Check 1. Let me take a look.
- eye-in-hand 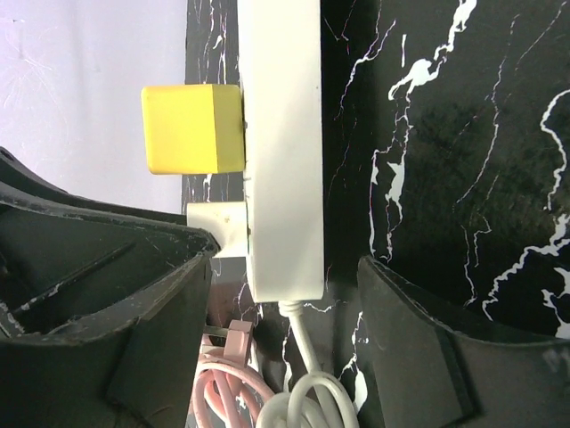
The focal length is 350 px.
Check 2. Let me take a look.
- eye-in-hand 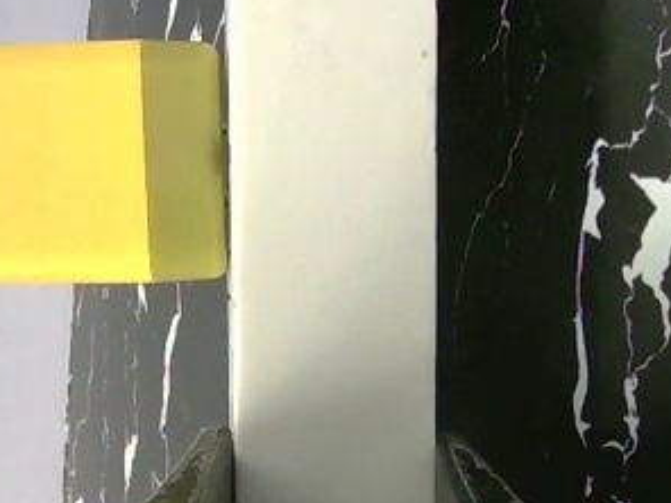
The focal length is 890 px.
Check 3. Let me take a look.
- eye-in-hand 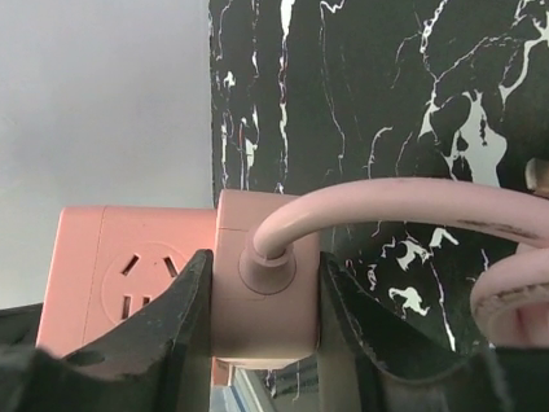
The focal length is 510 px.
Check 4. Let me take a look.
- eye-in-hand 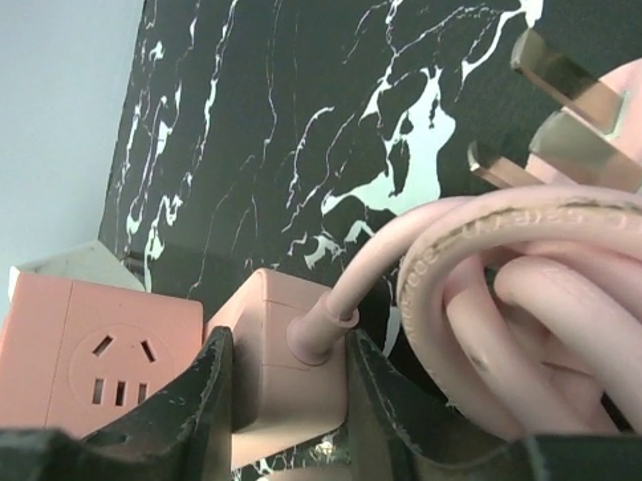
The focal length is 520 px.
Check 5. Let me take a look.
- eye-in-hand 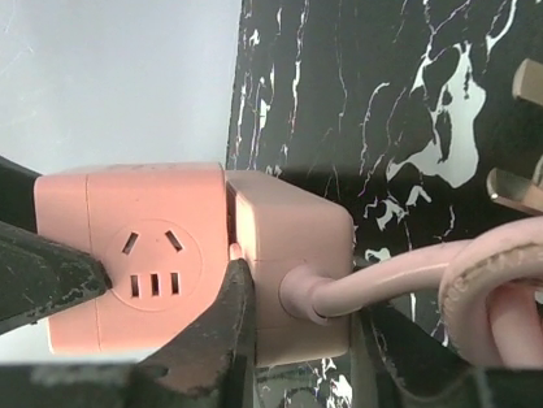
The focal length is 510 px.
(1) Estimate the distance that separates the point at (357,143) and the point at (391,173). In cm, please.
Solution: 2.8cm
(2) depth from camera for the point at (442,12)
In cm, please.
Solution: 14.3cm
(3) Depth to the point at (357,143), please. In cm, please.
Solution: 20.1cm
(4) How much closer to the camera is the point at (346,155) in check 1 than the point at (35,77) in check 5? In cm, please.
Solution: 25.3cm
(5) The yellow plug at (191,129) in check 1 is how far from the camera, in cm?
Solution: 15.8cm
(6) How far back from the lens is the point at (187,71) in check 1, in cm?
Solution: 38.2cm
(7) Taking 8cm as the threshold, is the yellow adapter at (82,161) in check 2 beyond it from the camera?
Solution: Yes
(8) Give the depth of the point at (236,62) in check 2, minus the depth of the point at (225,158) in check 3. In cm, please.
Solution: -23.8cm
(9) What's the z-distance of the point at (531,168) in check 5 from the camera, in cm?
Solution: 11.5cm
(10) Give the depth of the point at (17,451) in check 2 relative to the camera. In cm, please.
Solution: 51.3cm
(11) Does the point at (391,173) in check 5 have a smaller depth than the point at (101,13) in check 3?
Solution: Yes
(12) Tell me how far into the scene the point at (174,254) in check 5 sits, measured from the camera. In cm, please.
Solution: 16.6cm
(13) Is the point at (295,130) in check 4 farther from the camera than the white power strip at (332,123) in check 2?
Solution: Yes
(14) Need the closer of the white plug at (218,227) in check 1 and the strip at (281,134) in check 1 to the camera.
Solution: The strip
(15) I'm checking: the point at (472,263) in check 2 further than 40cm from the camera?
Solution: No
